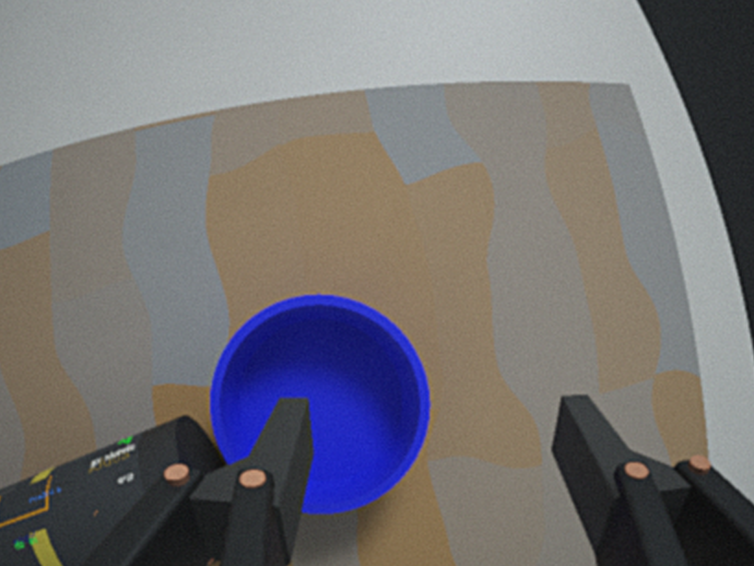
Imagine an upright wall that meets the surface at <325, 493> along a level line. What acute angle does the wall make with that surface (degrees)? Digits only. 7
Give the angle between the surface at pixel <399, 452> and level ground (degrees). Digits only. 81
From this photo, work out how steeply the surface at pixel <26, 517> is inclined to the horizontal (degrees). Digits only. 32
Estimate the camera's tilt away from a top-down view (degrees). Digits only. 11
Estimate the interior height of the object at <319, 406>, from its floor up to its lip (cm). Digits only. 2.3
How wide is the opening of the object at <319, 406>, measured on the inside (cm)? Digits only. 7.2
